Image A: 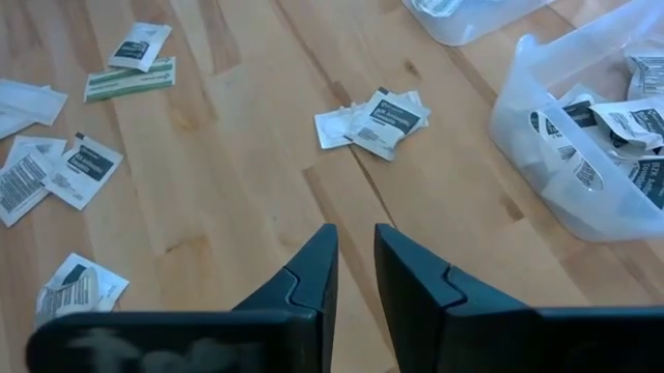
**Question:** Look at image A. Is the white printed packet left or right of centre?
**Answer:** Left.

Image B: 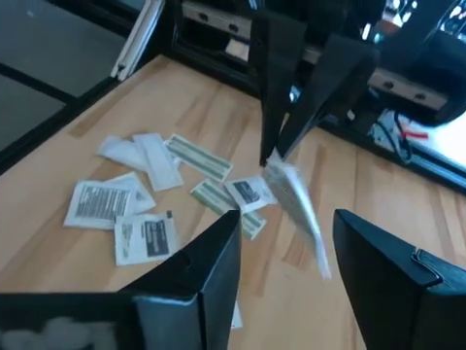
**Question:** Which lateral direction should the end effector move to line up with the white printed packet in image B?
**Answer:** Left.

